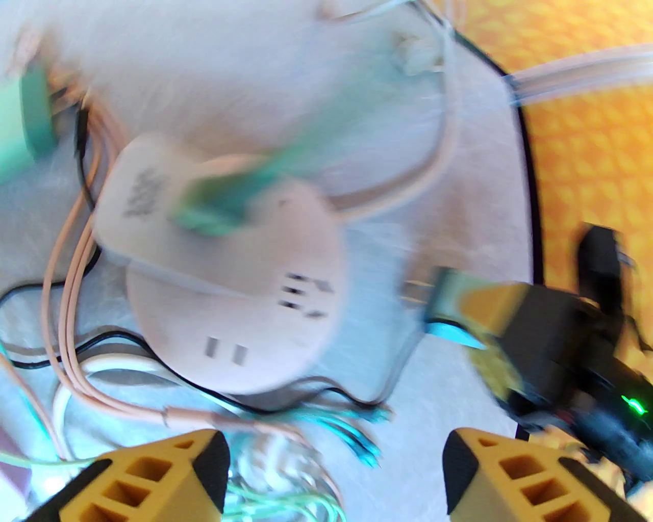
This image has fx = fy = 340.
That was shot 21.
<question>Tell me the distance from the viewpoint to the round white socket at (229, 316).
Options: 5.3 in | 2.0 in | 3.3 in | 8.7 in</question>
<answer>5.3 in</answer>
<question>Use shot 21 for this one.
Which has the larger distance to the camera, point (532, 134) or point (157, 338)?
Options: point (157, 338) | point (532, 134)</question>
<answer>point (532, 134)</answer>
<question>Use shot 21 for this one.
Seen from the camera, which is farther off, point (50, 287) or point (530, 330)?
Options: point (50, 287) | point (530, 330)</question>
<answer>point (530, 330)</answer>
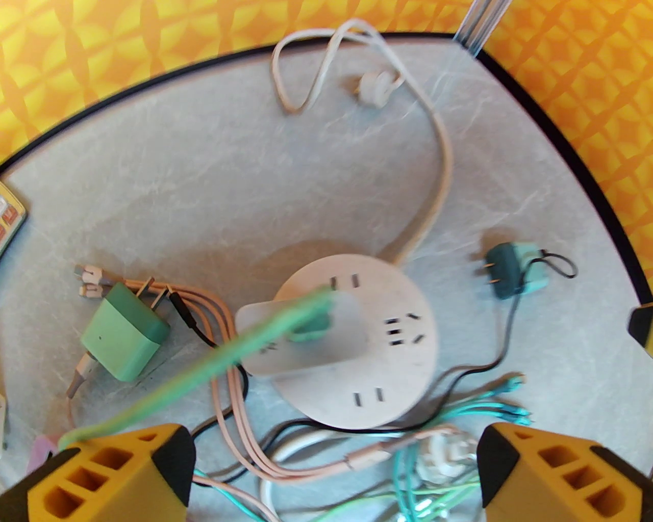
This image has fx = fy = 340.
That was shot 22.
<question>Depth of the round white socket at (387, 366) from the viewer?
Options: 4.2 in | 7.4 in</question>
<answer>7.4 in</answer>
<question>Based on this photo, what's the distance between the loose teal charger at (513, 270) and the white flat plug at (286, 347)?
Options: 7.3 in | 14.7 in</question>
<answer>7.3 in</answer>
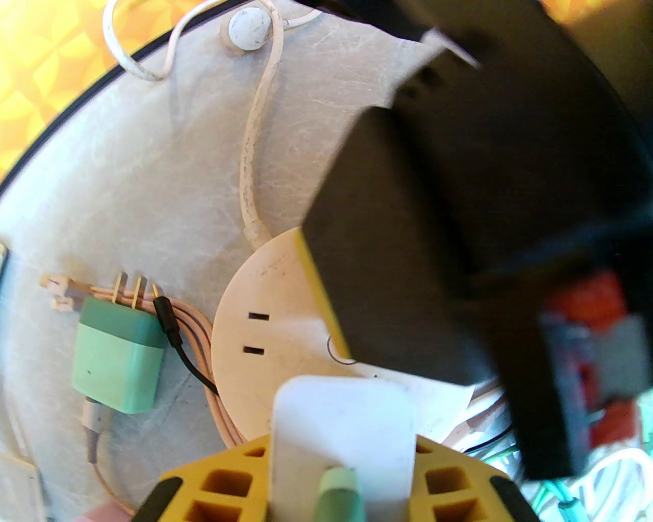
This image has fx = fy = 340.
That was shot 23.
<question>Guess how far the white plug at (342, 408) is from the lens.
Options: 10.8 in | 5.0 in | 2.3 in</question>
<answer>2.3 in</answer>
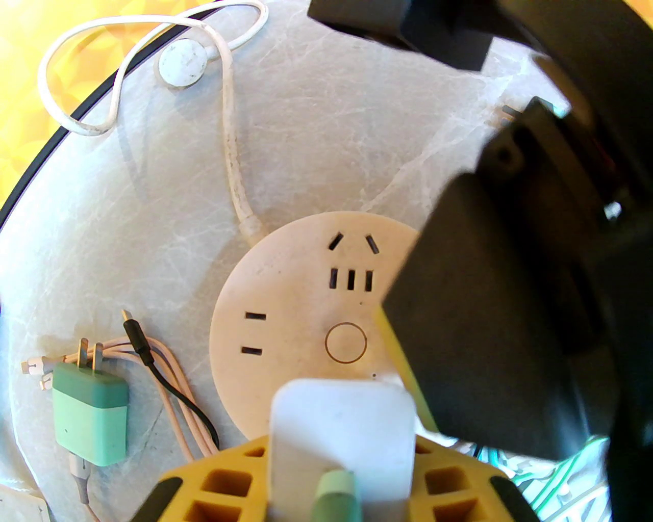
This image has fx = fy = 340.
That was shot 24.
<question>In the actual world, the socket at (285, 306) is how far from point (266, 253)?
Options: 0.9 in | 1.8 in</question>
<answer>0.9 in</answer>
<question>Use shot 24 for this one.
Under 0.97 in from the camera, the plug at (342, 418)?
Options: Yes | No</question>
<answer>No</answer>
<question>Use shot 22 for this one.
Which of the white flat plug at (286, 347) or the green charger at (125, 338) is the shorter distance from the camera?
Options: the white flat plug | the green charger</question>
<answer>the white flat plug</answer>
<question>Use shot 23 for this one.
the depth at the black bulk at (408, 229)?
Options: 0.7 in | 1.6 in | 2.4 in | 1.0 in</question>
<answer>2.4 in</answer>
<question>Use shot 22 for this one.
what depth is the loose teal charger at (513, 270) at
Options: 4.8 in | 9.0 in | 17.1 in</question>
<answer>9.0 in</answer>
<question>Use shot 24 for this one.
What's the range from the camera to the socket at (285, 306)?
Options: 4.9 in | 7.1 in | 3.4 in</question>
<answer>4.9 in</answer>
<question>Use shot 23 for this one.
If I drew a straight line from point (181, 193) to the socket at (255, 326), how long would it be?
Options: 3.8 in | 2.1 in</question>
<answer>3.8 in</answer>
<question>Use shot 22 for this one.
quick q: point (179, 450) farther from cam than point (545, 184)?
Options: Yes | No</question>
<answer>No</answer>
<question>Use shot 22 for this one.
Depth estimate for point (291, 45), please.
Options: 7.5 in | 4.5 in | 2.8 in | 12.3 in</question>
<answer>12.3 in</answer>
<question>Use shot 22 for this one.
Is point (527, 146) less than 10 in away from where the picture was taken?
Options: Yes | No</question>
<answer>No</answer>
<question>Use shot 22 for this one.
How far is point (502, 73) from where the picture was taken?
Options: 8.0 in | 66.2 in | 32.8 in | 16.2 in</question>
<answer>16.2 in</answer>
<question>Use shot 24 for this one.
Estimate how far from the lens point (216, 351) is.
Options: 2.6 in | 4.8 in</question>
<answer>4.8 in</answer>
